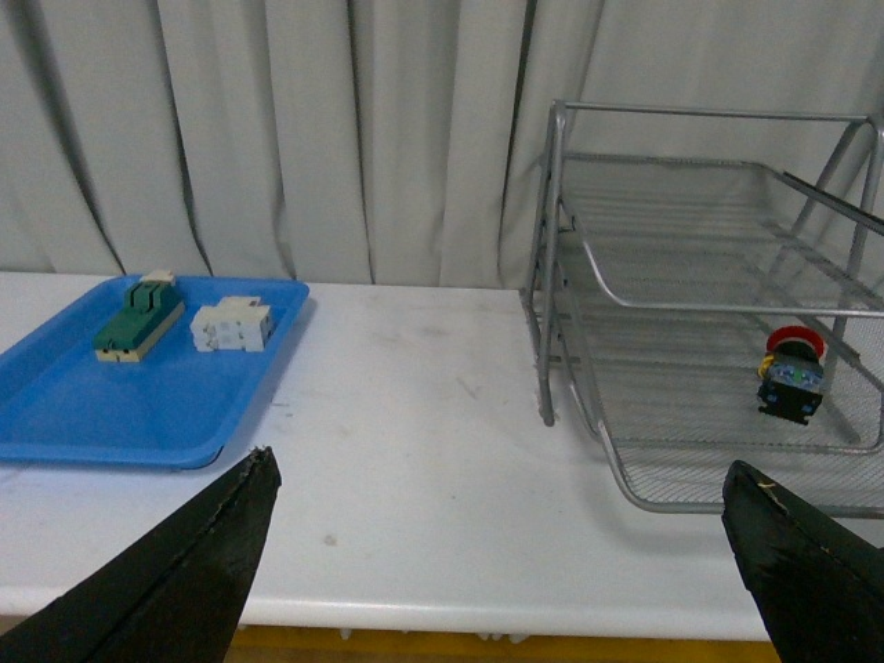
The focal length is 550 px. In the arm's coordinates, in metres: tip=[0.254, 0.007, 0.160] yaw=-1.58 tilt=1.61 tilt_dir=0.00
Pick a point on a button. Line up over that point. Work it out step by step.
Button: pixel (793, 375)
Spot straight below the gripper: below the picture
Offset right in the picture ~ 0.246 m
Offset up in the picture ~ 0.252 m
Picture right, in the arm's axes = (cos(yaw), sin(yaw)) = (cos(-1.58), sin(-1.58)) = (-0.009, -1.000)
Picture up, in the arm's axes = (-sin(yaw), cos(yaw)) = (1.000, -0.009)
Move = offset right * picture right + offset up * picture up = 0.246 * (-0.009, -1.000) + 0.252 * (1.000, -0.009) = (0.250, -0.248) m
New position = tip + move = (0.254, 0.007) + (0.250, -0.248) = (0.504, -0.241) m
Distance to move = sqrt(0.250**2 + (-0.248)**2) = 0.352 m
Already lined up (within 0.02 m)? 0.352 >= 0.02, so no
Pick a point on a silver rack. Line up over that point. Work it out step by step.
Silver rack: pixel (553, 263)
Spot straight below the gripper: below the picture
Offset right in the picture ~ 0.098 m
Offset up in the picture ~ 0.406 m
Picture right, in the arm's axes = (cos(yaw), sin(yaw)) = (cos(-1.58), sin(-1.58)) = (-0.009, -1.000)
Picture up, in the arm's axes = (-sin(yaw), cos(yaw)) = (1.000, -0.009)
Move = offset right * picture right + offset up * picture up = 0.098 * (-0.009, -1.000) + 0.406 * (1.000, -0.009) = (0.405, -0.102) m
New position = tip + move = (0.254, 0.007) + (0.405, -0.102) = (0.659, -0.095) m
Distance to move = sqrt(0.405**2 + (-0.102)**2) = 0.418 m
Already lined up (within 0.02 m)? 0.418 >= 0.02, so no
